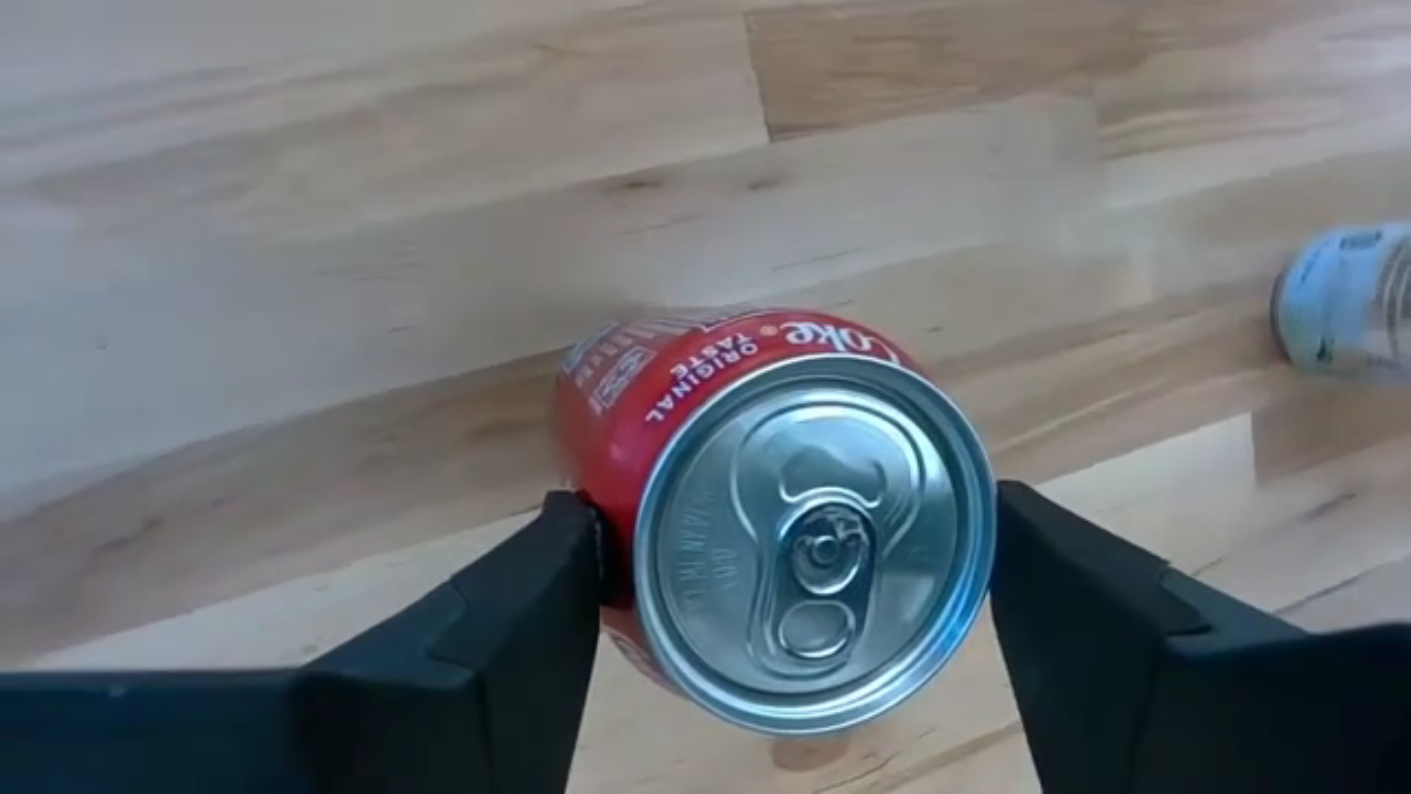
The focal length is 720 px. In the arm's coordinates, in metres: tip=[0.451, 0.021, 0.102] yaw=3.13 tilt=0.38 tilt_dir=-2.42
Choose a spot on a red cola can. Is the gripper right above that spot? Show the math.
Red cola can: at (770, 530)
Spot straight below the gripper: (776, 527)
Gap right in the image: about -0.005 m
Gap up in the image: about 0.003 m
Image right, in the arm's axes = (cos(yaw), sin(yaw)) = (cos(3.13), sin(3.13)) = (-1.000, 0.012)
Image up, in the arm's axes = (-sin(yaw), cos(yaw)) = (-0.012, -1.000)
Move = gap right * image right + gap up * image up = -0.005 * (-1.000, 0.012) + 0.003 * (-0.012, -1.000) = (0.005, -0.003) m
Target = tip + move = (0.451, 0.021) + (0.005, -0.003) = (0.456, 0.018) m
Distance to move = sqrt(0.005^2 + (-0.003)^2) = 0.006 m
Lined up (within 0.02 m)? 0.006 < 0.02, so yes
